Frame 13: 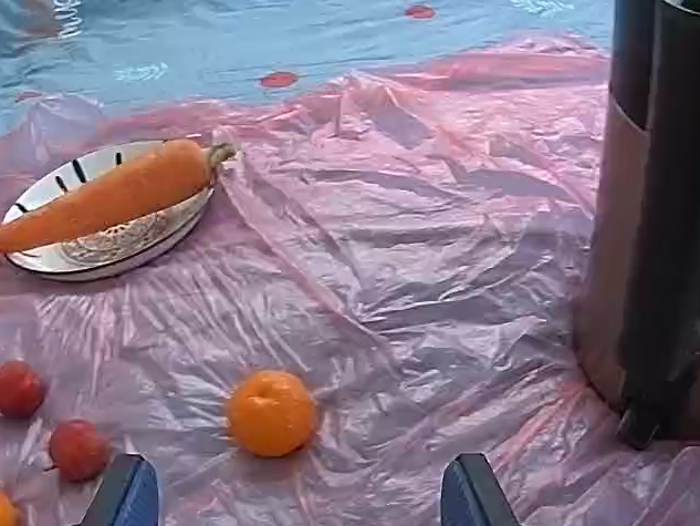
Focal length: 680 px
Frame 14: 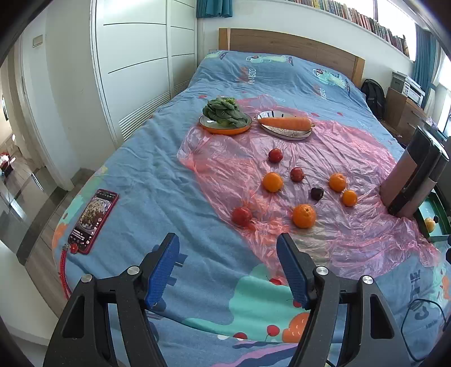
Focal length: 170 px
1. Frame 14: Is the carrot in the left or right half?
Right
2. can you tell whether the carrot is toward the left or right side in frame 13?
Left
